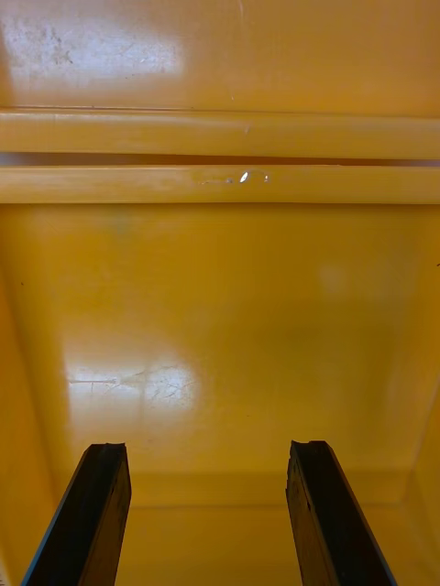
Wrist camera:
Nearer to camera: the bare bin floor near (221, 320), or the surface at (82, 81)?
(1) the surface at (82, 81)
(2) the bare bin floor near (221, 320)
1
